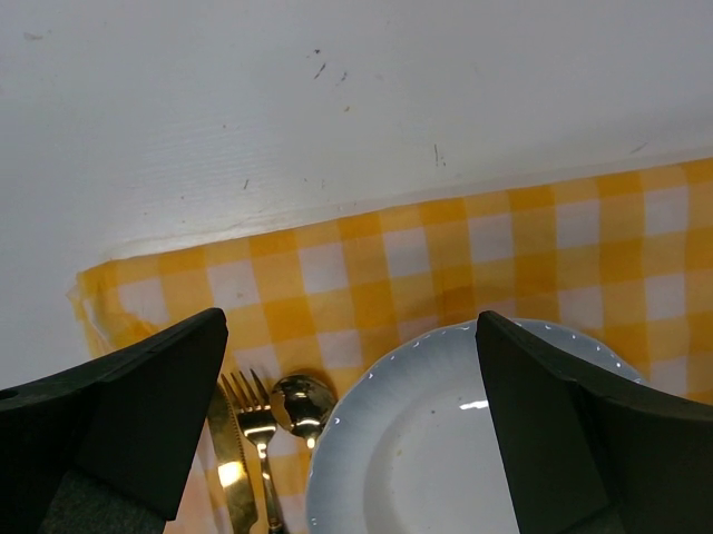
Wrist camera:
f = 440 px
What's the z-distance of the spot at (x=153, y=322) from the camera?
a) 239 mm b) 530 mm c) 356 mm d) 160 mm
a
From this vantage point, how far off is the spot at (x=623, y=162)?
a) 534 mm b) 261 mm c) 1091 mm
b
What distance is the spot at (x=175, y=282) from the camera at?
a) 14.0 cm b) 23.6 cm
b
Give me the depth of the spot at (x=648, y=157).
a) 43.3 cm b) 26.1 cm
b
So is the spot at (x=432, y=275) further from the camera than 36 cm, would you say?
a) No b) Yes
a
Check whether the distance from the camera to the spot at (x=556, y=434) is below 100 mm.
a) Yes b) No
a
